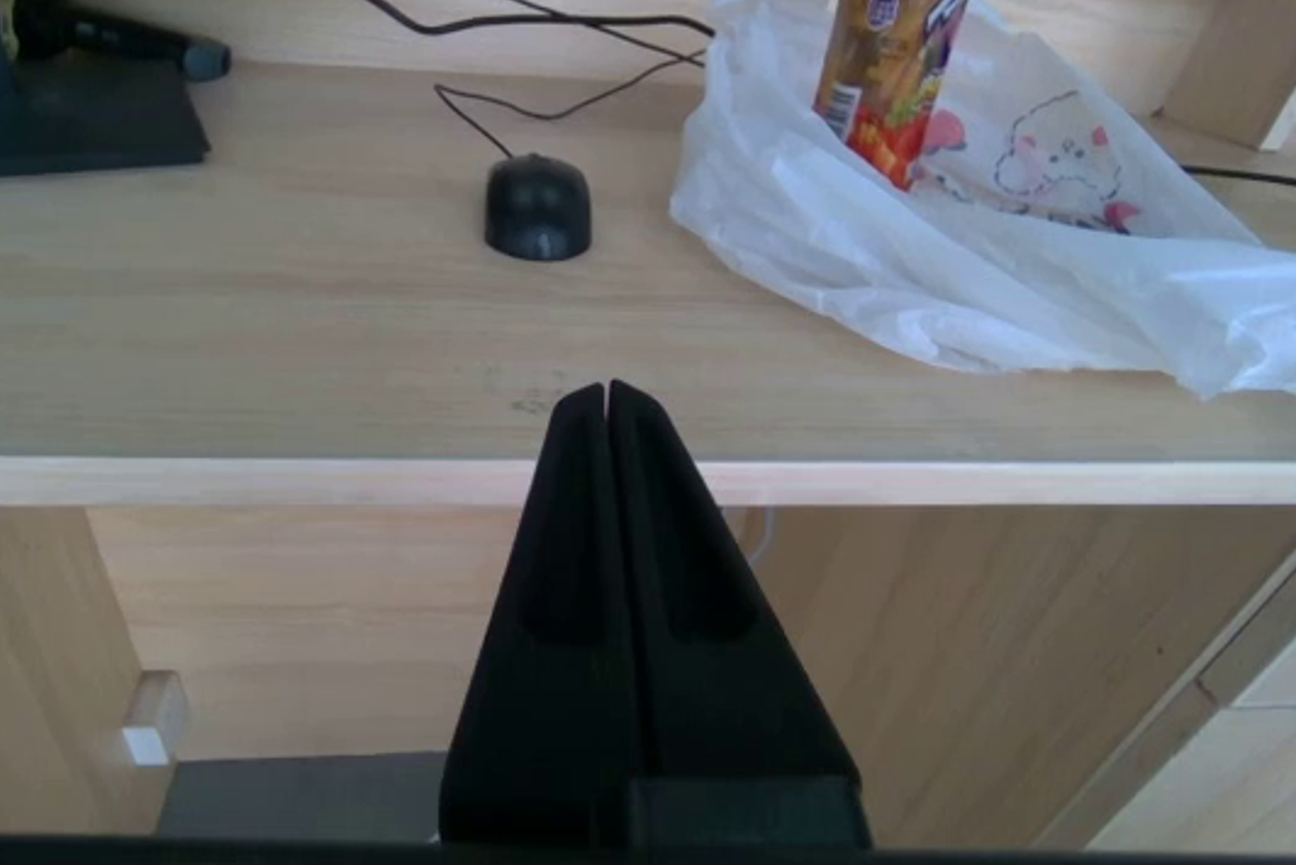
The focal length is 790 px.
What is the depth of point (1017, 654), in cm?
49.4
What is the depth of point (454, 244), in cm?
38.1
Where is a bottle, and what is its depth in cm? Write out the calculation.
Location: (880, 76)
Edges: (826, 56), (938, 90)
Apparent size = sqrt((938 - 826)^2 + (90 - 56)^2) = 117 px
True size ≈ 6.0 cm
Depth = focal length * true size / apparent size = 790 * 6.0 / 117 = 40.5 cm
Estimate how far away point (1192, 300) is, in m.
0.243
